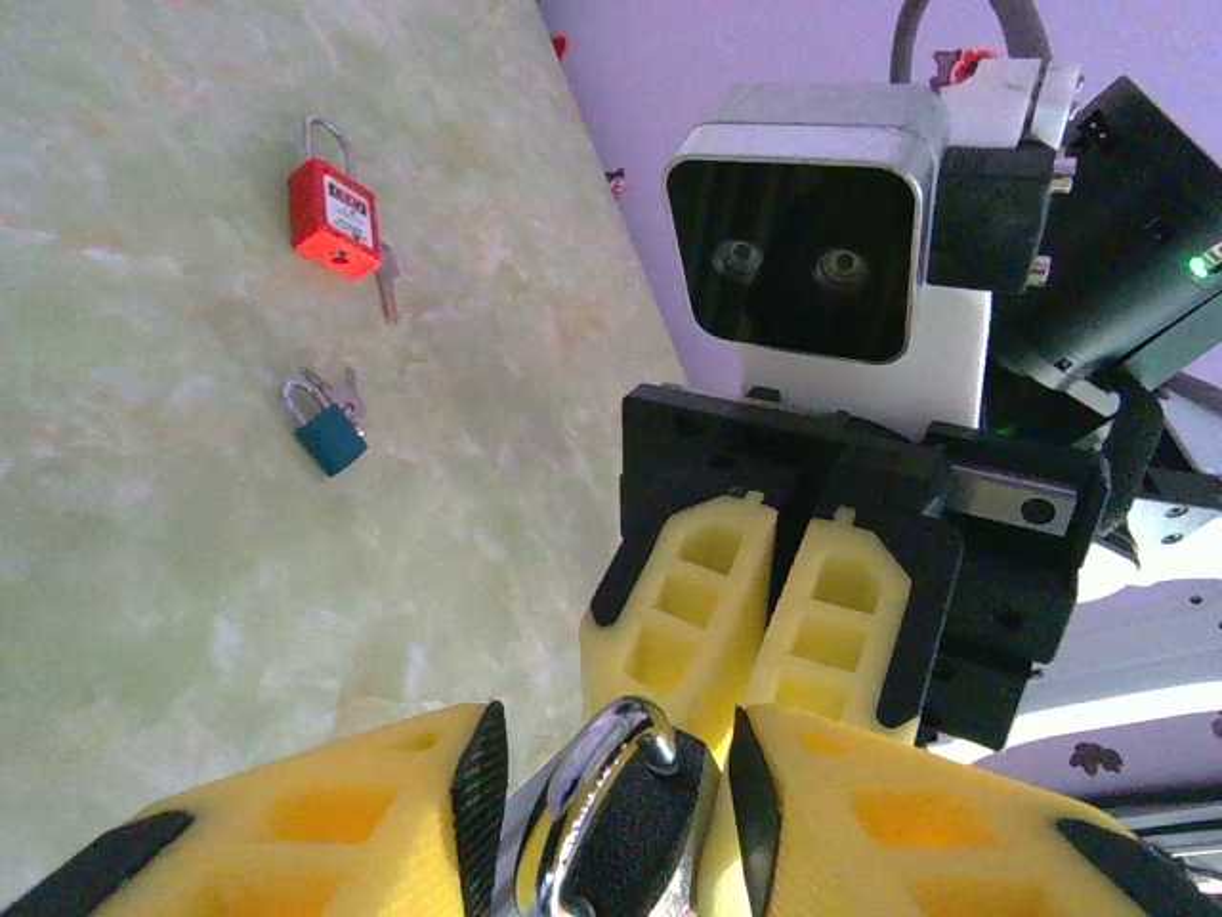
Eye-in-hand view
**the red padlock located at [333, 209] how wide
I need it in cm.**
Maybe 4.1cm.

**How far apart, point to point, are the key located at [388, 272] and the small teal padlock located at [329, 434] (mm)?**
I'd say 128mm.

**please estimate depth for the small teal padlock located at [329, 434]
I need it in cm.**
About 31.6cm from the camera.

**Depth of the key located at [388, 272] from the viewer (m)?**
I'd say 0.406m.

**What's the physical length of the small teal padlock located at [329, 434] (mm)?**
Around 44mm long.

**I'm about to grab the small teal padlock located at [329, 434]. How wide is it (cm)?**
Best guess: 2.3cm.

